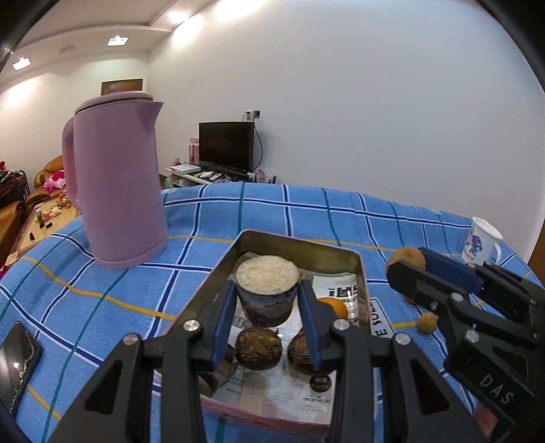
From the lens, the spot at pixel column 367, row 271 is about 271mm away.
The spot at pixel column 320, row 359 has a depth from the camera of 65mm.
From where the picture was taken, the spot at pixel column 399, row 149 is about 1043mm away.
Straight-line distance, the spot at pixel column 360, row 373 to the spot at pixel column 320, row 359: 18mm.
Taking depth into account, the spot at pixel column 310, row 56 and the spot at pixel column 399, row 149 are 954mm apart.
